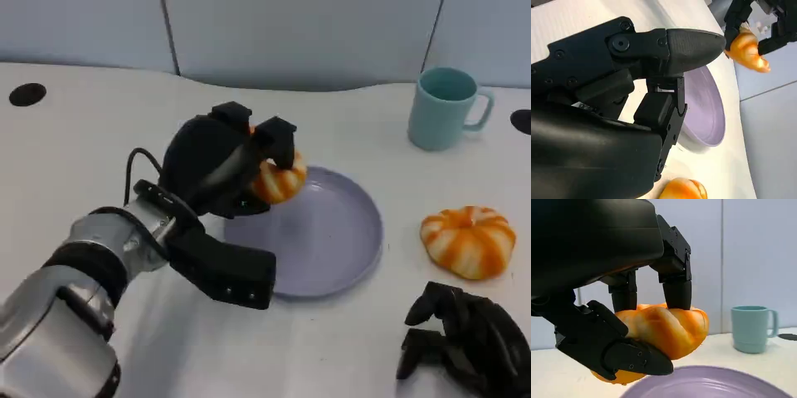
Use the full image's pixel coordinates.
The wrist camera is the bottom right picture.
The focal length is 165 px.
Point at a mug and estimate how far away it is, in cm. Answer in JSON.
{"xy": [751, 328], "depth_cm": 31.9}
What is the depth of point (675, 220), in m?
0.386
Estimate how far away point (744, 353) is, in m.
0.331
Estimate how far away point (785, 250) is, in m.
0.422
